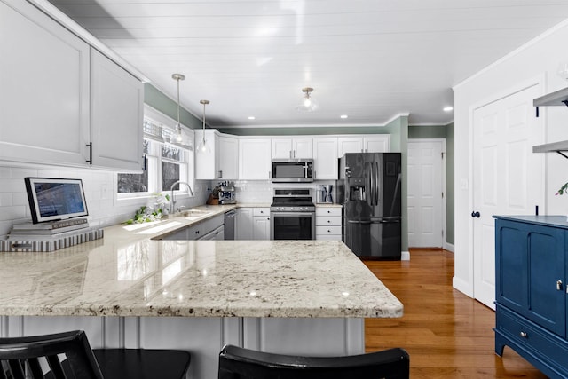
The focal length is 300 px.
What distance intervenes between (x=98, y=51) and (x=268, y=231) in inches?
147

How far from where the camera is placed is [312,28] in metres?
2.16

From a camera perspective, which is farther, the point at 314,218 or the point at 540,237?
the point at 314,218

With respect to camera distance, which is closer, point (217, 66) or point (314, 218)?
point (217, 66)

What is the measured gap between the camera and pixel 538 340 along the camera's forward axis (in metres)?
1.78

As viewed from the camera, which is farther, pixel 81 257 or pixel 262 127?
pixel 262 127

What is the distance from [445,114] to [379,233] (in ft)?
7.39

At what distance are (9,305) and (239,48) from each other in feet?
7.44

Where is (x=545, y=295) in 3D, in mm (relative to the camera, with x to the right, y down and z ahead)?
(1542, 623, 1741)

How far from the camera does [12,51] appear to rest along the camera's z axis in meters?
1.21

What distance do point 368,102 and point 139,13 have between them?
3.04 m

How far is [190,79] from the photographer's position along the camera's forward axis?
3.19 m

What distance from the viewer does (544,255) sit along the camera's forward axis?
174cm

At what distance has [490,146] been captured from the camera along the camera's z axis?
9.59 ft

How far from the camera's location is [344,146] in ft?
17.4

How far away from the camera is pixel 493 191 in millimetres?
2898

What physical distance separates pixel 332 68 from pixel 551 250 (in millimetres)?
2221

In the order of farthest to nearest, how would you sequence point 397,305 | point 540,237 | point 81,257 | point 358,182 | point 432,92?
point 358,182 > point 432,92 > point 540,237 > point 81,257 > point 397,305

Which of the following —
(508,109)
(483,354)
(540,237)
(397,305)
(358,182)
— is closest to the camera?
(397,305)

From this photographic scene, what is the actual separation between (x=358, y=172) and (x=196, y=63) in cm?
297

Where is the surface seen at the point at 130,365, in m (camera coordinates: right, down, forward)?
(-0.46, 0.53, 0.89)

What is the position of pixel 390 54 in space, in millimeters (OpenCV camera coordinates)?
(929, -1182, 2586)

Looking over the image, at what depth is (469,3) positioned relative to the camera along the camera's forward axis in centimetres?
187
